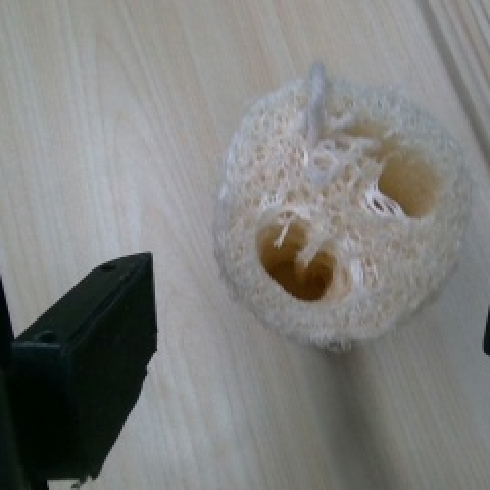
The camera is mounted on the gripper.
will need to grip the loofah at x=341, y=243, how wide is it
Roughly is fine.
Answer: Something like 6 cm.
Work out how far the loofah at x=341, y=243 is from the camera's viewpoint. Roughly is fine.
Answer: 10 cm, roughly.
